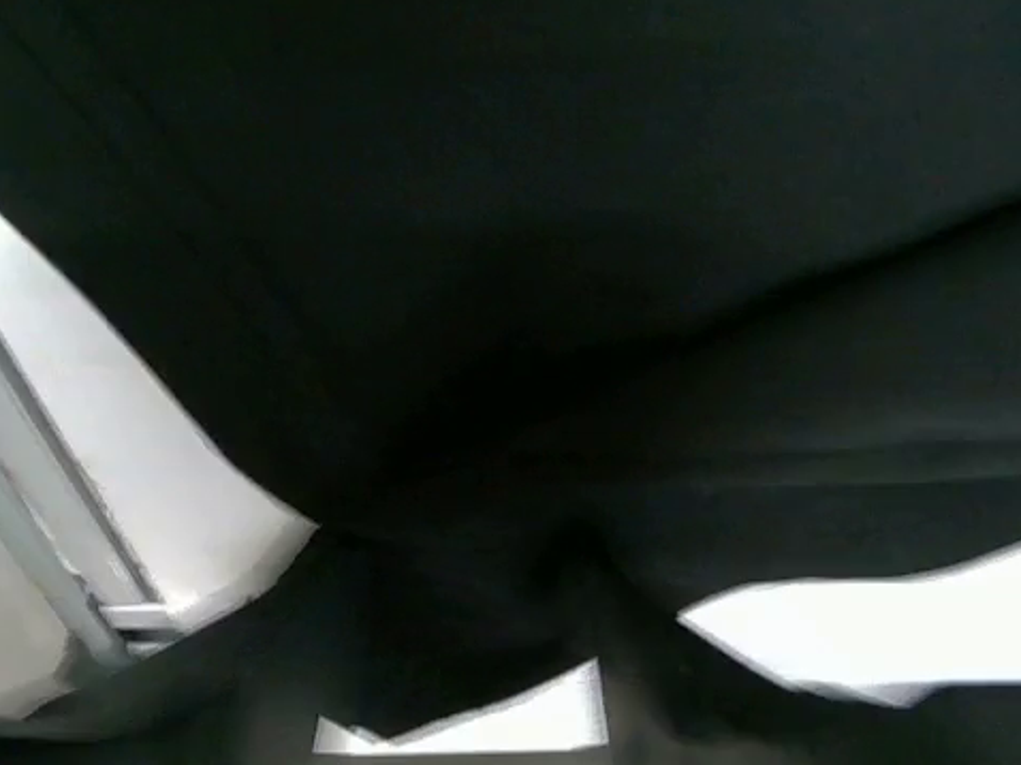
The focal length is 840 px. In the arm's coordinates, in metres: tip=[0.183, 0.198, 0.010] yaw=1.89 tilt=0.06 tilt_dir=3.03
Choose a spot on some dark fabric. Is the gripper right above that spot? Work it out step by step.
Dark fabric: at (729, 261)
Where the gripper would land: (462, 551)
Gap right in the picture ≈ 0.036 m
Gap up in the picture ≈ 0.060 m
Picture right, in the arm's axes = (cos(yaw), sin(yaw)) = (cos(1.89), sin(1.89)) = (-0.314, 0.949)
Picture up, in the arm's axes = (-sin(yaw), cos(yaw)) = (-0.949, -0.314)
Move = gap right · picture right + gap up · picture up = 0.036 · (-0.314, 0.949) + 0.060 · (-0.949, -0.314) = (-0.068, 0.015) m
Target = tip + move = (0.183, 0.198) + (-0.068, 0.015) = (0.115, 0.213) m
Distance to move = √((-0.068)² + 0.015²) = 0.070 m
Lined up (within 0.02 m)? 0.070 ≥ 0.02, so no
